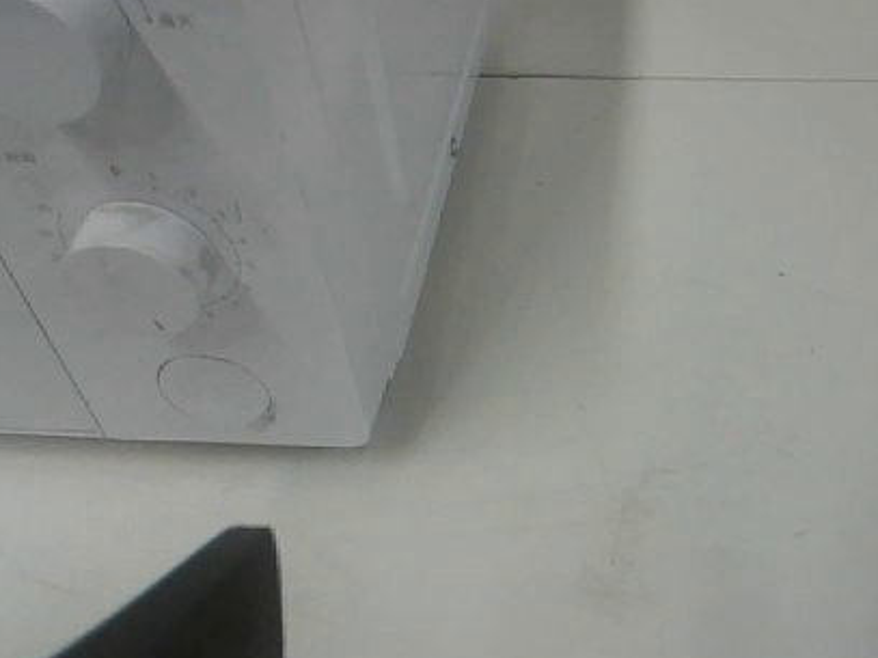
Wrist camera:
Would a sideways shift to the camera's right take the gripper toward or away from the round button seen at (221, 393)?
away from
Panning which way, left or right, would carry the microwave seen at (190, 61) out of view before it ever reaches the centre?
right
